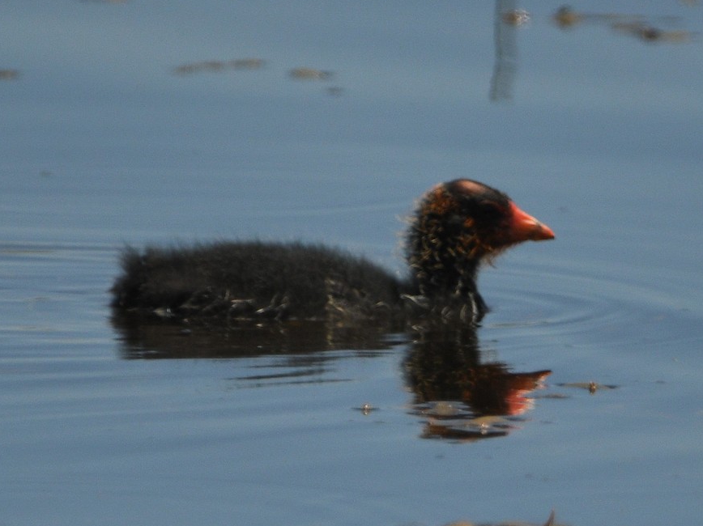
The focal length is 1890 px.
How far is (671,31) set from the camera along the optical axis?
51.1 feet

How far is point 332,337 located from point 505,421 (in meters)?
1.84

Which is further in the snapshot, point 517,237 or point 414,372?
point 517,237

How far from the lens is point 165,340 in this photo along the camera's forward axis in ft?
29.4

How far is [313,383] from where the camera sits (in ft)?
26.4

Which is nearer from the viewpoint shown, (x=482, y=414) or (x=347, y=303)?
(x=482, y=414)

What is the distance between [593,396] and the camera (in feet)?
26.1

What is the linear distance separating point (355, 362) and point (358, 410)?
1.05m

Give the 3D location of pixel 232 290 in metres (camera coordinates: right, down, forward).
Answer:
(-0.59, 0.14, 9.45)

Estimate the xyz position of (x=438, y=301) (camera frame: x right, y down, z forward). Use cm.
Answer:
(46, 20, 997)

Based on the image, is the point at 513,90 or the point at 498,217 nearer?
the point at 498,217

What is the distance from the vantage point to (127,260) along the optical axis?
31.6 ft

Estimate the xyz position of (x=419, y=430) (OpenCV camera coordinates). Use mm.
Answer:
(265, 648, 7330)

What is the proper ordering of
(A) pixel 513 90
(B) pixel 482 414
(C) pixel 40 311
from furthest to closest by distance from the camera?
(A) pixel 513 90
(C) pixel 40 311
(B) pixel 482 414

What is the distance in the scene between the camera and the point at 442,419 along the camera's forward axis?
7.55 metres

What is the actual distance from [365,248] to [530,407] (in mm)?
3315

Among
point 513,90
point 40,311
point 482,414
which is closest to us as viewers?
point 482,414

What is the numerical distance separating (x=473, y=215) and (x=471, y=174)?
6.09ft

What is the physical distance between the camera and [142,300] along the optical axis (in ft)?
31.1

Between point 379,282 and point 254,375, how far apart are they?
66.8 inches

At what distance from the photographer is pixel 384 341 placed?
30.3ft

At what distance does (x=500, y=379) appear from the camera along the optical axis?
27.5 feet

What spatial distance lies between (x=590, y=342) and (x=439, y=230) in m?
1.47
